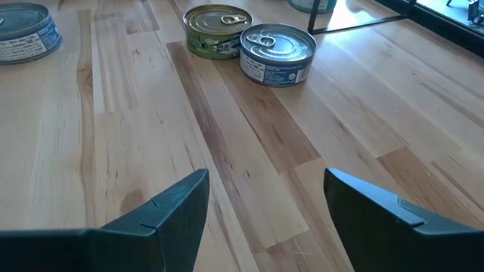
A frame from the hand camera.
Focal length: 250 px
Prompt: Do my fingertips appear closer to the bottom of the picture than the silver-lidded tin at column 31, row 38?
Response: Yes.

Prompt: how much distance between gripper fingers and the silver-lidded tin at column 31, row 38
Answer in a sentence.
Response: Distance from the claw tips to the silver-lidded tin at column 31, row 38 is estimated at 0.32 m.

